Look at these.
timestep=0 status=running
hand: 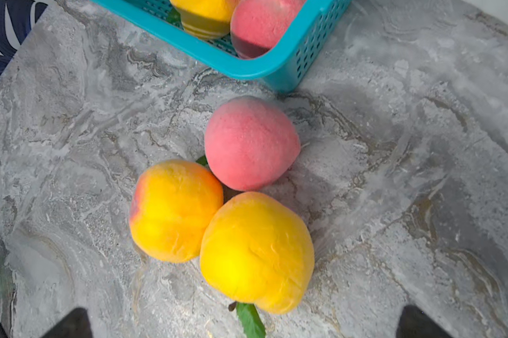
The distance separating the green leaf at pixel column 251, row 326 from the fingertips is 12.9 cm.
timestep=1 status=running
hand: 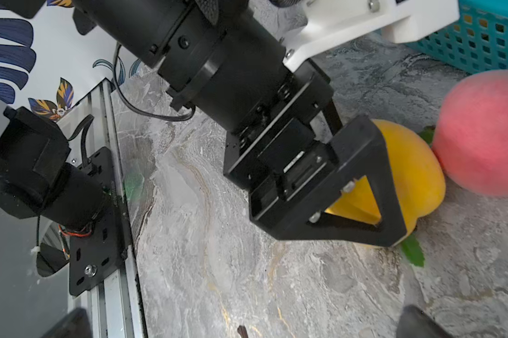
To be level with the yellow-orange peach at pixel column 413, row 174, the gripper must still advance 10.1 cm.
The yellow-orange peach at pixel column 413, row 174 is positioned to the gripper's right.
